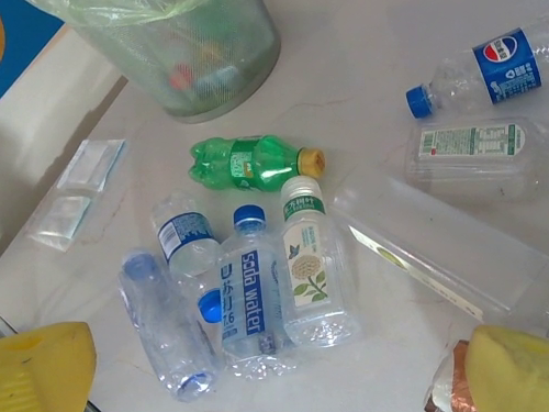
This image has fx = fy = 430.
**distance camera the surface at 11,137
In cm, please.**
71.6

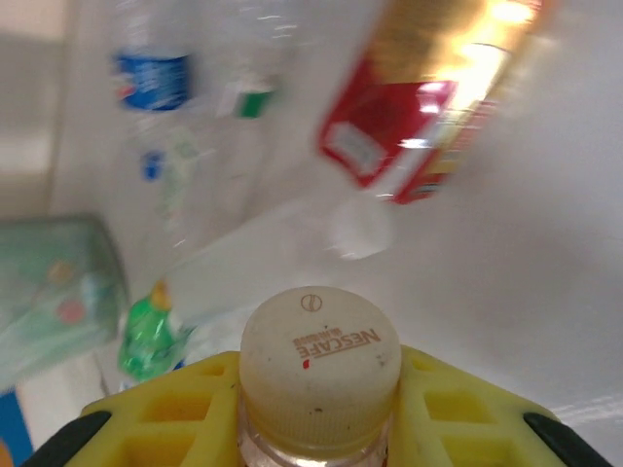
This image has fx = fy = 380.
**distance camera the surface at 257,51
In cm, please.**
21.8

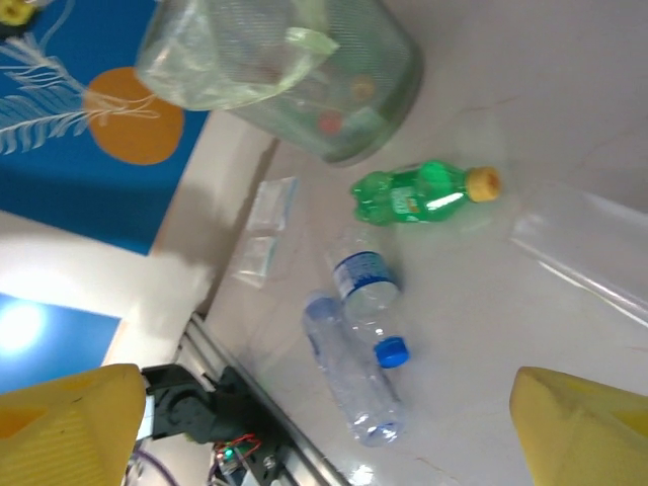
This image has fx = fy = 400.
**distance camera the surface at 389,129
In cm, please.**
51.2

